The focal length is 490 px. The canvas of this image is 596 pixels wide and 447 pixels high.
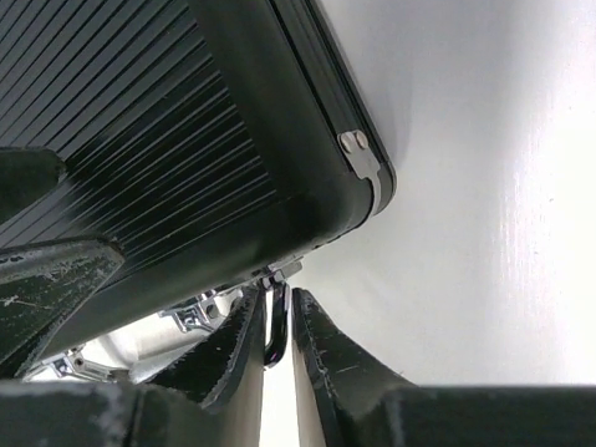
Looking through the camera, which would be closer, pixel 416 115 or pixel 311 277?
pixel 416 115

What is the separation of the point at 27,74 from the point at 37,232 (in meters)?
0.06

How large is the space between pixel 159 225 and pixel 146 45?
0.181 feet

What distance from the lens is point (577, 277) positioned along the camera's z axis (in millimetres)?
158

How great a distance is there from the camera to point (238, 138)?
0.450 ft

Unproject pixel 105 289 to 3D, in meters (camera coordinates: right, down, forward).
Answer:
(-0.073, 0.025, 0.180)

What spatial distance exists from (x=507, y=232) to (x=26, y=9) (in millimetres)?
182

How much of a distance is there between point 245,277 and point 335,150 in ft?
0.17

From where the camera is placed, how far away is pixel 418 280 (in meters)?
0.18

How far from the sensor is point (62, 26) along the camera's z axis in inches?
6.32

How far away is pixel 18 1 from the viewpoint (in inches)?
6.62

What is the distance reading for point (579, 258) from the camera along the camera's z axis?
0.516ft

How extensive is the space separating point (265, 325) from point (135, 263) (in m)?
0.06

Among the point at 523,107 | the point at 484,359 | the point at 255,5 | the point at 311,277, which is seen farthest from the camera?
the point at 311,277

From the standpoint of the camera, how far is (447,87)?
16.5cm

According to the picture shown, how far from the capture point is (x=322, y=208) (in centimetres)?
13.5

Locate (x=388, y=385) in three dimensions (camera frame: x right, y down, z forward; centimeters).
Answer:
(1.4, 2.5, 7.4)

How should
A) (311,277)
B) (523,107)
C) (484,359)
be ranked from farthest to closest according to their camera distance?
(311,277) > (484,359) > (523,107)

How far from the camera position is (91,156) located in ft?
0.55

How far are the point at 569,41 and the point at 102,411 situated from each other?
0.531ft

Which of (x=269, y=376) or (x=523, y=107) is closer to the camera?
(x=523, y=107)

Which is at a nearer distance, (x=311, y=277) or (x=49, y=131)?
(x=49, y=131)

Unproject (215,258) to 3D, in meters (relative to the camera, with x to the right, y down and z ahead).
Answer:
(-0.026, 0.011, 0.151)
